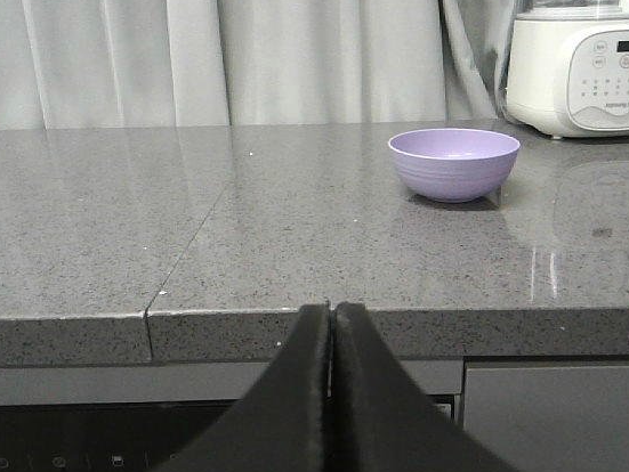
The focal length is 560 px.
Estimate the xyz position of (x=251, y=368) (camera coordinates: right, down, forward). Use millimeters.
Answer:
(-46, 99, 435)

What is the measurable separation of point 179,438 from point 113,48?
28.50 inches

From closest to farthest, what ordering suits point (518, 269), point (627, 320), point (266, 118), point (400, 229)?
1. point (627, 320)
2. point (518, 269)
3. point (400, 229)
4. point (266, 118)

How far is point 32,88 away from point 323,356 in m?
1.08

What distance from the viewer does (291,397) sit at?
83 millimetres

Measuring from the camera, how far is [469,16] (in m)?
0.94

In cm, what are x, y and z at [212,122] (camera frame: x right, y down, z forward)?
(-17.9, -20.0, 100.9)

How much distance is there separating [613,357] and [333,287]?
21.2 cm

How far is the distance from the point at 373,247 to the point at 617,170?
36.9 centimetres

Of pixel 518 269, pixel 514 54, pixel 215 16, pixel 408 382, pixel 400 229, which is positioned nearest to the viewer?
pixel 408 382

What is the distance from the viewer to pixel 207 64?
3.167 feet

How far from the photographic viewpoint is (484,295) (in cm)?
41.3

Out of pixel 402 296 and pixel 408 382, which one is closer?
pixel 408 382

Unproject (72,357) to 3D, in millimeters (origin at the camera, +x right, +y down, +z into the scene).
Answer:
(-173, 87, 427)

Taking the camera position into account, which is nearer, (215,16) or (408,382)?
(408,382)

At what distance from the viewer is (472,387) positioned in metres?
0.44

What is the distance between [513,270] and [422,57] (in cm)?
60.3

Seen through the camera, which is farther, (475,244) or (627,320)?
(475,244)

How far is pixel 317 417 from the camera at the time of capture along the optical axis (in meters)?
0.08

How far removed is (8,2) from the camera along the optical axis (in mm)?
958

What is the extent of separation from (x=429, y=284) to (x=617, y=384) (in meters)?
0.16

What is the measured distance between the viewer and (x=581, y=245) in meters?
0.48

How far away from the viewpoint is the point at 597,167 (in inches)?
27.29
